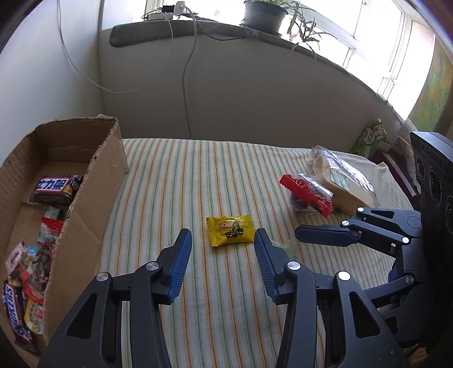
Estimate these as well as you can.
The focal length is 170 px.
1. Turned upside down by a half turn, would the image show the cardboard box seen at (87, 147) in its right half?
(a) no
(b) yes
(b) yes
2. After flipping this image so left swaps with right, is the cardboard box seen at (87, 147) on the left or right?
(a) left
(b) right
(b) right
